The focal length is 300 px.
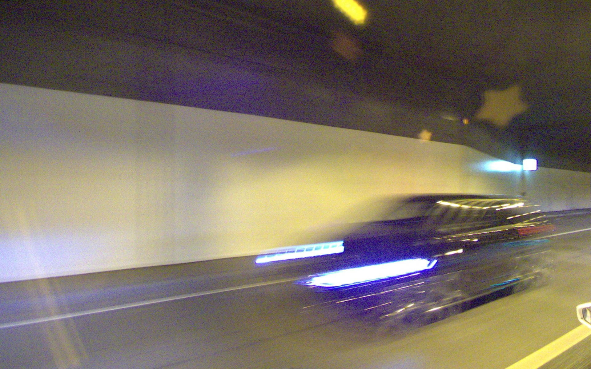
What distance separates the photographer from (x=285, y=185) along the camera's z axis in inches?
259

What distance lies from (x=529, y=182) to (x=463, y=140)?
1211 centimetres

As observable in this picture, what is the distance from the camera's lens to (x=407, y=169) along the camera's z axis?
868cm

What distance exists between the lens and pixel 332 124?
286 inches

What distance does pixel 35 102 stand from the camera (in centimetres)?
444

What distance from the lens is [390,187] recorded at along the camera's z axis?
8.34m

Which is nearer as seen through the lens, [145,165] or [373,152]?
[145,165]

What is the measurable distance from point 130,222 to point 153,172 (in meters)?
0.88

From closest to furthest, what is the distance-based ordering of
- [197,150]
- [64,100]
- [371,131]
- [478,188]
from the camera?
[64,100] → [197,150] → [371,131] → [478,188]

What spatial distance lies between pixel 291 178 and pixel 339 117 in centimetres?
201

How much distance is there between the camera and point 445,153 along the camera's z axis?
31.6ft

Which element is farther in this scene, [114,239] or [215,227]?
[215,227]

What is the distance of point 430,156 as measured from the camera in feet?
30.4

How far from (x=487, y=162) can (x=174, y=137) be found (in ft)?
42.2

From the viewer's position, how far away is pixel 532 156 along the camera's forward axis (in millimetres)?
19071

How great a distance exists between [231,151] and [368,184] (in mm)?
3749

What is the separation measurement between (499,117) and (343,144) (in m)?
11.8

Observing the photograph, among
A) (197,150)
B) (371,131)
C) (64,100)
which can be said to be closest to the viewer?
(64,100)

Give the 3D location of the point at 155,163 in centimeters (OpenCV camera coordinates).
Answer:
(-245, -39, 524)

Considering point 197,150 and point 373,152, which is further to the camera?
point 373,152

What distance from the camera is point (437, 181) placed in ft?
30.9

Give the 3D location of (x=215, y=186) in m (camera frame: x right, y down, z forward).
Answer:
(-1.58, -0.01, 5.76)

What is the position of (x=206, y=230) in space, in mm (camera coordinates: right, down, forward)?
(-1705, 793, 5667)
